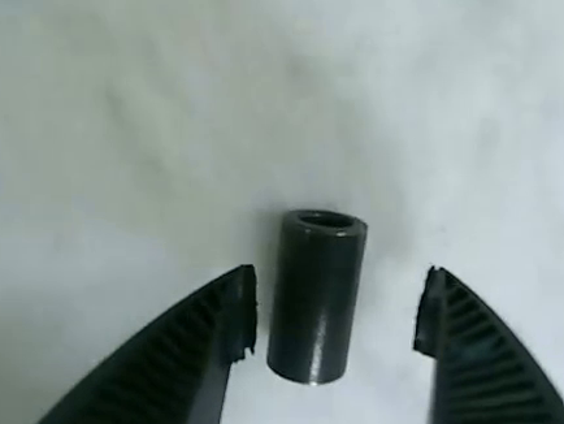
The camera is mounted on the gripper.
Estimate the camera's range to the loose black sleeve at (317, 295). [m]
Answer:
0.121 m
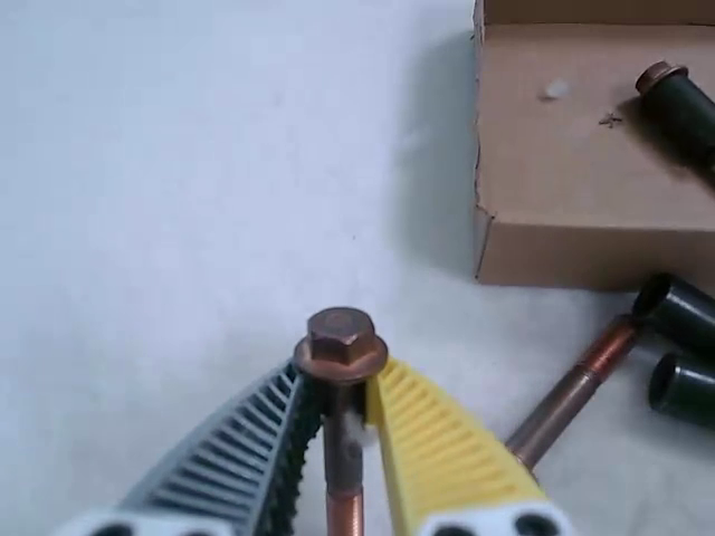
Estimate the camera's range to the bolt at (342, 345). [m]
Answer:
0.110 m
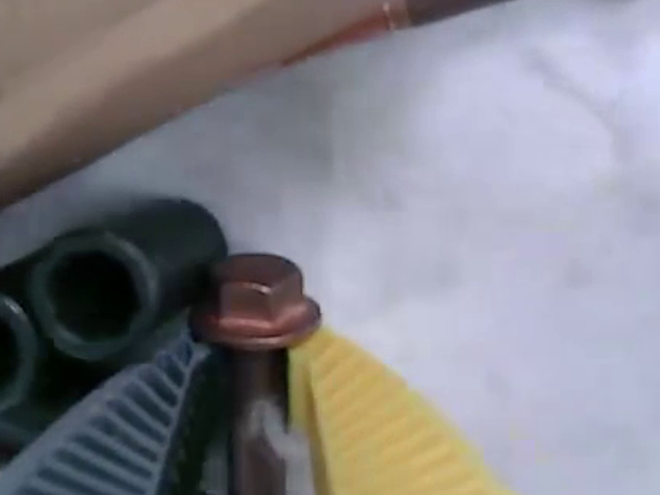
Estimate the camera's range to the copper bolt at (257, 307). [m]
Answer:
0.108 m
